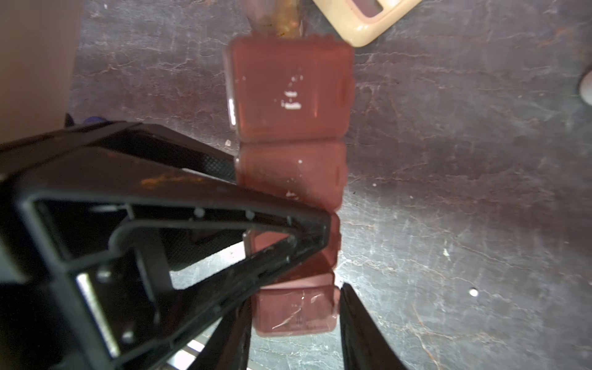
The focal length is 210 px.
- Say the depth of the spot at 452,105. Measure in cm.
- 21.1 cm from the camera.
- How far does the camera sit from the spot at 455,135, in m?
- It's about 0.211 m away.
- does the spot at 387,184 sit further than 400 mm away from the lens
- No
